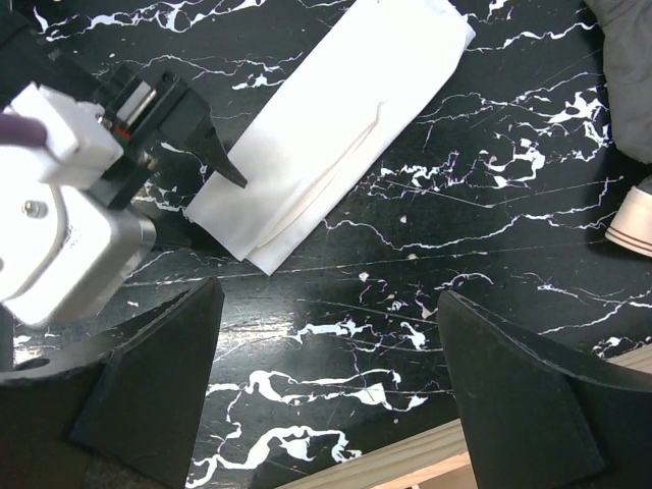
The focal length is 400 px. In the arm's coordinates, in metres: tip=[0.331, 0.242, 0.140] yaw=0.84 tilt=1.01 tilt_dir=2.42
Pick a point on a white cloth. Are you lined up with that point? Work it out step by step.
White cloth: pixel (390, 53)
Spot straight below the gripper: (332, 303)
Gap right in the picture ≈ 0.045 m
Gap up in the picture ≈ 0.182 m
Picture right, in the arm's axes = (cos(yaw), sin(yaw)) = (cos(0.84), sin(0.84)) = (0.667, 0.745)
Picture up, in the arm's axes = (-sin(yaw), cos(yaw)) = (-0.745, 0.667)
Move = gap right × picture right + gap up × picture up = 0.045 × (0.667, 0.745) + 0.182 × (-0.745, 0.667) = (-0.106, 0.155) m
Target = tip + move = (0.331, 0.242) + (-0.106, 0.155) = (0.225, 0.397) m
Distance to move = √((-0.106)² + 0.155²) = 0.188 m
Lined up (within 0.02 m)? 0.188 ≥ 0.02, so no
